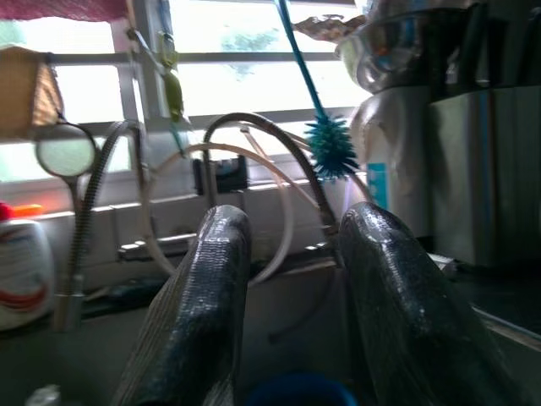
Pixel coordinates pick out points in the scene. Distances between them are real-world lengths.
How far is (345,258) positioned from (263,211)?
0.461 metres

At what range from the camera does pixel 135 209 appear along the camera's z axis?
1.616 ft

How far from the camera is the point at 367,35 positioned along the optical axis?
49.7 cm

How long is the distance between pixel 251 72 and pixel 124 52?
216 millimetres

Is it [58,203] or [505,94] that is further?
[58,203]

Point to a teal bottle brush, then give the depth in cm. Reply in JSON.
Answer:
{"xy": [330, 144], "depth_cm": 43.1}

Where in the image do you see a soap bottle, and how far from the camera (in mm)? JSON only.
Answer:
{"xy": [21, 271], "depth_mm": 433}

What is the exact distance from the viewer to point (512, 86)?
42.0 centimetres

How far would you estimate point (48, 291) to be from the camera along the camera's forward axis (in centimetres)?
46.0

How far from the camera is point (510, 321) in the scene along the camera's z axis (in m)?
0.319

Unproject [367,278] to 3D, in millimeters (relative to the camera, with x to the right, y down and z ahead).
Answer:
(22, 17, 78)

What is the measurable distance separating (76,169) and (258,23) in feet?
1.340

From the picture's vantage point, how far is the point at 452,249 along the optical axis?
465 millimetres

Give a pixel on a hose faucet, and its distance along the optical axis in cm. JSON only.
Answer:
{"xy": [270, 161], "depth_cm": 51.8}

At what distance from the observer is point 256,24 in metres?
0.625

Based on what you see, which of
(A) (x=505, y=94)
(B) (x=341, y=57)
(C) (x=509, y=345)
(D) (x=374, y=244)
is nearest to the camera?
(D) (x=374, y=244)

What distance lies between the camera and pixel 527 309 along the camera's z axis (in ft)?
1.096

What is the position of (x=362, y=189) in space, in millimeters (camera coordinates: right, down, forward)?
(124, -20, 473)

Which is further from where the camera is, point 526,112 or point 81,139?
point 81,139

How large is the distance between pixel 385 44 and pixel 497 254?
331mm
